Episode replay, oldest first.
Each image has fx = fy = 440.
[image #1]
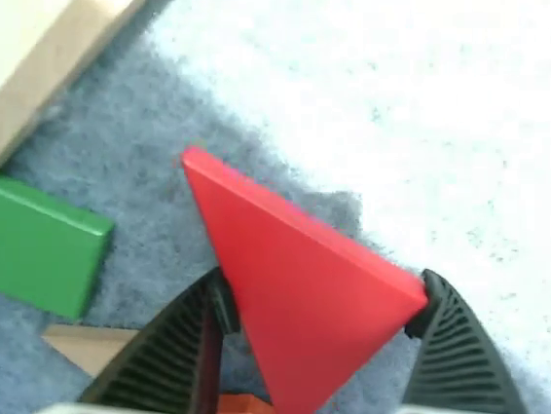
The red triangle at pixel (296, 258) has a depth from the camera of 10.8 cm.
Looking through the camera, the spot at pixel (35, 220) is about 12.6 cm away.
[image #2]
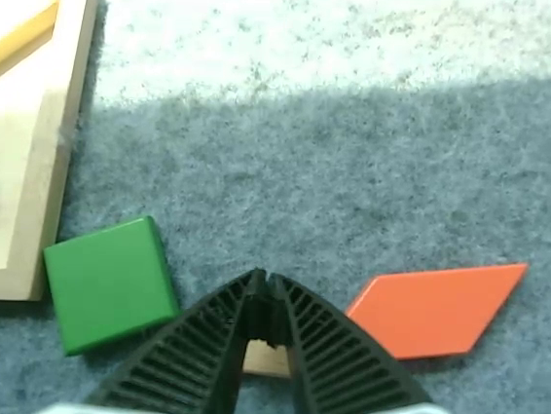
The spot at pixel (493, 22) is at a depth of 16.4 cm.
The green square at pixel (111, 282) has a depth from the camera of 14.0 cm.
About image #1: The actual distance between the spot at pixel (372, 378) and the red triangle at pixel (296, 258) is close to 7.5 cm.
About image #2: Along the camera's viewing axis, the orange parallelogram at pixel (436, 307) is 13.3 cm out.
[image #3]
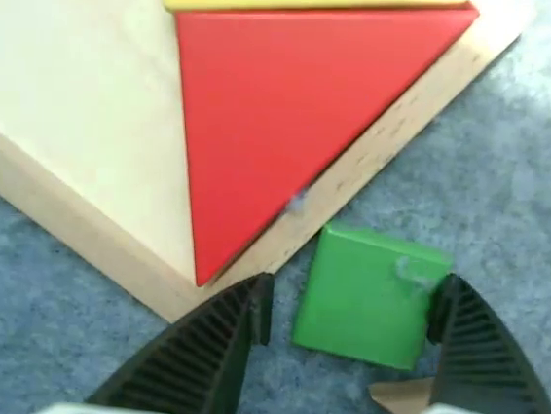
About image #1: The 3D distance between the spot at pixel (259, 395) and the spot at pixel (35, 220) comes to 9.6 cm.
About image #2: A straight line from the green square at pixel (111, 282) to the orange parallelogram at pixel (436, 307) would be 10.0 cm long.
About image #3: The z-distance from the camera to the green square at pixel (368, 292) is 11.3 cm.
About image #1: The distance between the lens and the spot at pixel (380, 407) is 16.2 cm.
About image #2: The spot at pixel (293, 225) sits 15.0 cm from the camera.
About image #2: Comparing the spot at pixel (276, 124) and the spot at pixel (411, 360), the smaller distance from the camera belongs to the spot at pixel (411, 360).
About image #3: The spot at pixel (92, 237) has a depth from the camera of 11.9 cm.
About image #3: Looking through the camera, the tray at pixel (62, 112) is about 11.1 cm away.
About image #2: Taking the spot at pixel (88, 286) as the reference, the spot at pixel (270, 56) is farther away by 2.6 cm.
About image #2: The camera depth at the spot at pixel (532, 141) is 15.2 cm.
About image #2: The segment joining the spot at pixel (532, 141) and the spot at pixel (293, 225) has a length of 9.0 cm.
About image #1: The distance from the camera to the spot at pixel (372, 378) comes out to 15.7 cm.
